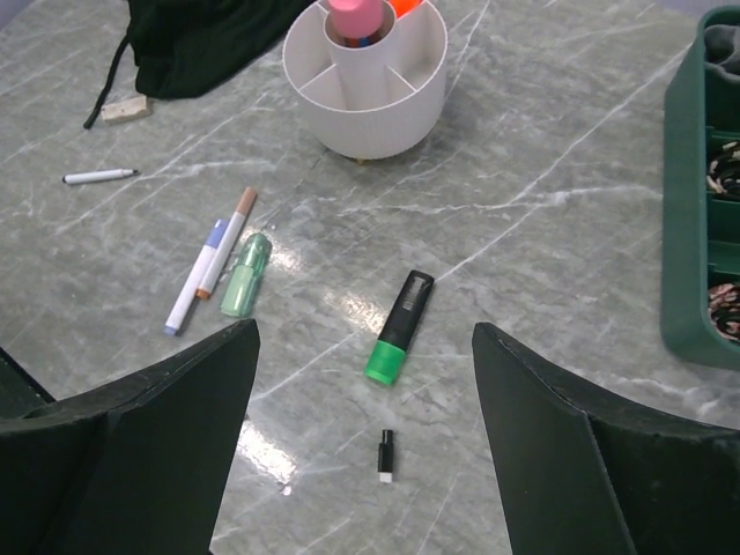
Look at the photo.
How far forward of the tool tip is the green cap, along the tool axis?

11.3 cm

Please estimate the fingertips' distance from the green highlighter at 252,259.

31.5 cm

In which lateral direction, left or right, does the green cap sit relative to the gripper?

Right

